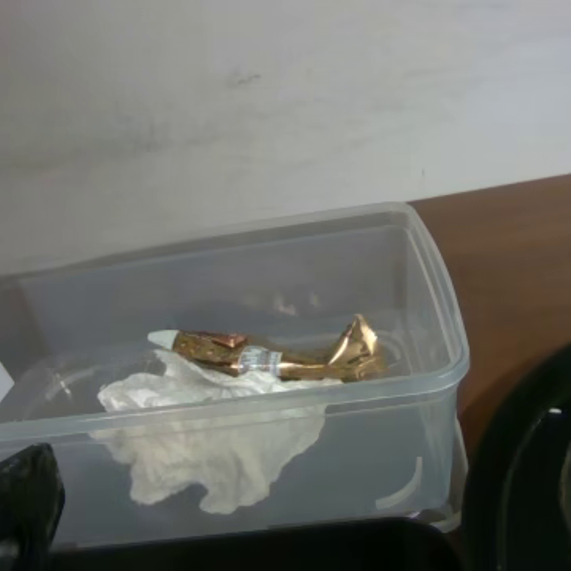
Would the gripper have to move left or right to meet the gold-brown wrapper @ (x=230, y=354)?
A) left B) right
A)
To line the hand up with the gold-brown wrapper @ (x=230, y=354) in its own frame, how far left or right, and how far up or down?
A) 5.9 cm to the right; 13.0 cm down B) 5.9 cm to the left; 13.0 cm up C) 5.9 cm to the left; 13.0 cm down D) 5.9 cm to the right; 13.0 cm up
C)
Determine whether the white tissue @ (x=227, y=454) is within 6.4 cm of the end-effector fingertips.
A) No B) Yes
A)
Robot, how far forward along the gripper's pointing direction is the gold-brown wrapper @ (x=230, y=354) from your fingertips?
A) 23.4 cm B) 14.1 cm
A)
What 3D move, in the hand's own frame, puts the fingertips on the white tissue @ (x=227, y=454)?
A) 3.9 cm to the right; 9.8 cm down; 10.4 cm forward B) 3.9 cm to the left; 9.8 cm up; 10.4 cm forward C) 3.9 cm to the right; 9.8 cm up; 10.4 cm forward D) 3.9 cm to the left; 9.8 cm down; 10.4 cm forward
D)
